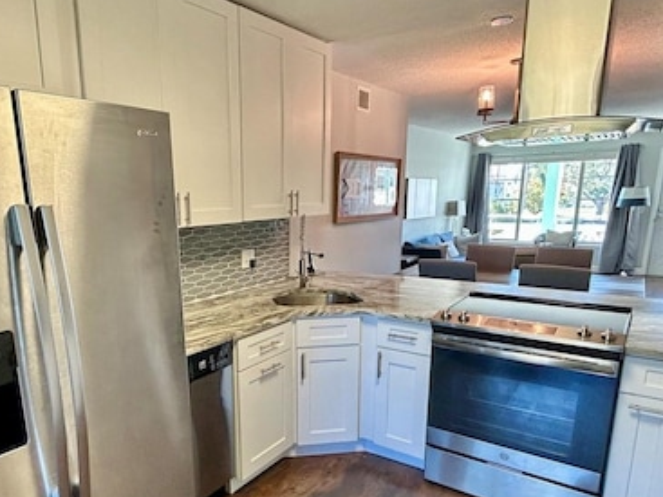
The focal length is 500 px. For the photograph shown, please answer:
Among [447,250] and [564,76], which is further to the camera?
[447,250]

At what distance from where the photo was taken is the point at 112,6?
1991mm

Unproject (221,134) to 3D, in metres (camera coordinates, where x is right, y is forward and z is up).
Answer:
(-0.57, 2.52, 0.55)

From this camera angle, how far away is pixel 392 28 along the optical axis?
3159 millimetres

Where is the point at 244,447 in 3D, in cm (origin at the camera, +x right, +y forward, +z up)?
(-44, 235, -99)

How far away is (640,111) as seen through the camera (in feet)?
24.2

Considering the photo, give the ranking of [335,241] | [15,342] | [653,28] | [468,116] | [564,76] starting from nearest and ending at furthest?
[15,342] → [564,76] → [653,28] → [335,241] → [468,116]

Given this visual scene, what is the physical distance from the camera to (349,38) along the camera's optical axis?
131 inches

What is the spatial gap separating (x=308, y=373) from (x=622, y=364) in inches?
56.0

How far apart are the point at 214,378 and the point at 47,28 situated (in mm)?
1491

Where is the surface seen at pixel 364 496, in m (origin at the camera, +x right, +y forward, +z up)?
(0.16, 2.47, -1.27)

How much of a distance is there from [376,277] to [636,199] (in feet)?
22.1

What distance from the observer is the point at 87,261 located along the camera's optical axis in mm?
1383

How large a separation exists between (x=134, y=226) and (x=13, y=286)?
43cm

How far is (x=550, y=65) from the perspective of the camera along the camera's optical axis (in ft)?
8.13

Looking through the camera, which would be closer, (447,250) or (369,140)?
(369,140)

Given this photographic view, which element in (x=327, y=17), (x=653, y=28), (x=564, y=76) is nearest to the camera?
(x=564, y=76)

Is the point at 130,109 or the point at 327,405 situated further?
the point at 327,405

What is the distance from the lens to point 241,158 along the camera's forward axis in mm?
2659

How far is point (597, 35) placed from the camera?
2.38 metres

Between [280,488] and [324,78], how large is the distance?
2.49 m

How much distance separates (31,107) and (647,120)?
2.21 metres

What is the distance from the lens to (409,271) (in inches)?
224
